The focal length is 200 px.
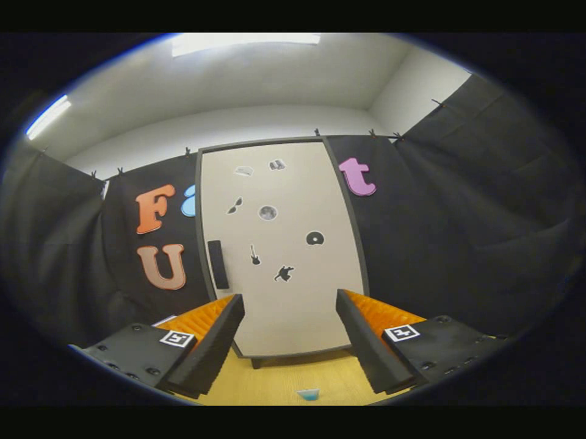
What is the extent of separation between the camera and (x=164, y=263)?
0.843 m

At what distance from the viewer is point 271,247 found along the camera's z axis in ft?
1.535

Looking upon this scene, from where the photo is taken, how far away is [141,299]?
773mm

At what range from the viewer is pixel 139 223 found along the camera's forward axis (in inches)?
36.33

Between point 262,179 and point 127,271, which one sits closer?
point 262,179

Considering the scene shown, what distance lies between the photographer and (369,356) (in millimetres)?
70

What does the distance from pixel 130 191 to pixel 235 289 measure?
118.2 centimetres

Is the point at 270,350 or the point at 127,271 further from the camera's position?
the point at 127,271

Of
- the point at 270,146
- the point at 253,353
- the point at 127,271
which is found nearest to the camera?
the point at 253,353

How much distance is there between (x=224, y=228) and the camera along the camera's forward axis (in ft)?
1.545

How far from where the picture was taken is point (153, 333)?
6.3 cm

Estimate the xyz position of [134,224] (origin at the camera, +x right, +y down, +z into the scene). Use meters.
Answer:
(-0.940, 0.019, 0.920)

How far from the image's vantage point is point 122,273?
0.796 meters

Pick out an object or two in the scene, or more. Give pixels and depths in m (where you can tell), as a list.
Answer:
- wooden table [282, 378]
- dark vertical handle [218, 264]: 0.428 m
- pale cabinet door [287, 305]: 0.433 m

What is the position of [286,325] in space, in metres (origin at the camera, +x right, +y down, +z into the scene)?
(-0.014, 0.293, 0.421)

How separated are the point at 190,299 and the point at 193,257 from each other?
0.236 meters

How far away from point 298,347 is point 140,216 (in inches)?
44.57
